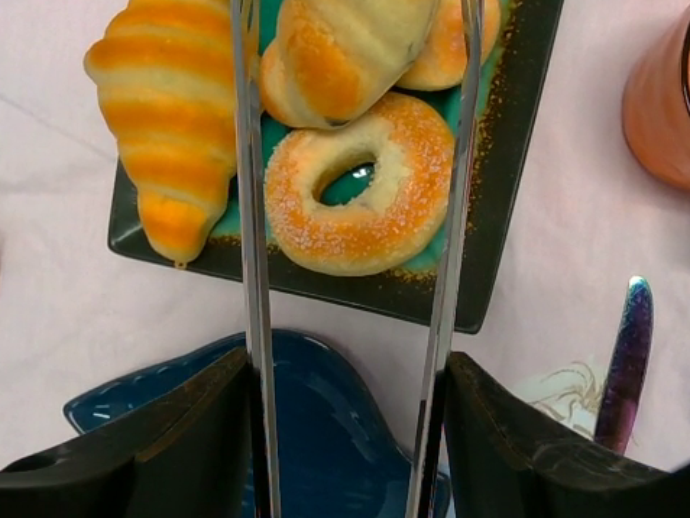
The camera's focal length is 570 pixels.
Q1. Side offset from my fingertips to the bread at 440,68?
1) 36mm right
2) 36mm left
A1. 1)

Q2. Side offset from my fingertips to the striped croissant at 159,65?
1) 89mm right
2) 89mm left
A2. 2)

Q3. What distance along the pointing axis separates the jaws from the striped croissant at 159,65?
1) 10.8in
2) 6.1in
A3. 2)

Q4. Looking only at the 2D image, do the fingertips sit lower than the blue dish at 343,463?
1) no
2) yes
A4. 1)

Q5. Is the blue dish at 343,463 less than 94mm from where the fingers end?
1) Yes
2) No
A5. 2)

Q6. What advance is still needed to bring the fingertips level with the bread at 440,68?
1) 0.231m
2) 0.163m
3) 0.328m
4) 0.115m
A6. 2)

